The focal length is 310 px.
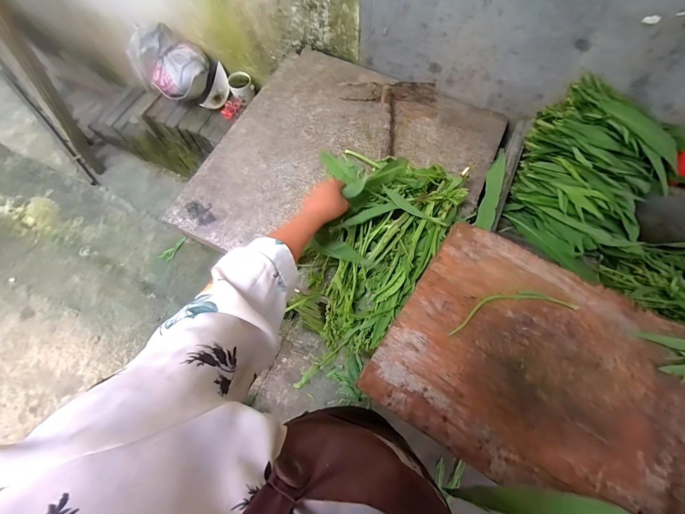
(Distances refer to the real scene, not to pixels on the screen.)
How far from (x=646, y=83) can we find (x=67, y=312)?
81.41 inches

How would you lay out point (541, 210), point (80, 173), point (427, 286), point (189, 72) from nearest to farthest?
point (427, 286), point (541, 210), point (189, 72), point (80, 173)

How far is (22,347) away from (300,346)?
1.216 m

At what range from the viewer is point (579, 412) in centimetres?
47.9

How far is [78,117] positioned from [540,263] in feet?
8.087

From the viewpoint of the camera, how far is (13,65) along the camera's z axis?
55.49 inches

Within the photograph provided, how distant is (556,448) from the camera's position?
453mm

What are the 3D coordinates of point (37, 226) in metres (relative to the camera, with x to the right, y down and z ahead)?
(-1.543, -0.156, 1.546)

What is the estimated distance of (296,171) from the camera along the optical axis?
700 millimetres

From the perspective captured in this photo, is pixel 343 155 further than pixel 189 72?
No

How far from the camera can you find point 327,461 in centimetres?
22.3

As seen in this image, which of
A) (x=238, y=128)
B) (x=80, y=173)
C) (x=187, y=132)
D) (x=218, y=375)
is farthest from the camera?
(x=80, y=173)

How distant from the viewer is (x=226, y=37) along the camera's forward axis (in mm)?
968

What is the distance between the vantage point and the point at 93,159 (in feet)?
5.477

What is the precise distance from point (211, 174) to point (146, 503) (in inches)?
26.63

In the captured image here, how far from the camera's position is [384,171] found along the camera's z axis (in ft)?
1.848

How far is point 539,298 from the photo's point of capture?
544 millimetres

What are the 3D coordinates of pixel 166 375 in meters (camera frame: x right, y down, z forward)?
(-0.120, 0.081, 0.208)

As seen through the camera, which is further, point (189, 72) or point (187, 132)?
point (187, 132)

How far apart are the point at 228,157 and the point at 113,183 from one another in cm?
132.5

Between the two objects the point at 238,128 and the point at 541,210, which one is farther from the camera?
the point at 238,128

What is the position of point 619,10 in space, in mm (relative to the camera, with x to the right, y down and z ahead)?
(463, -413, 511)

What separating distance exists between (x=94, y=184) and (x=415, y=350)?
1912mm
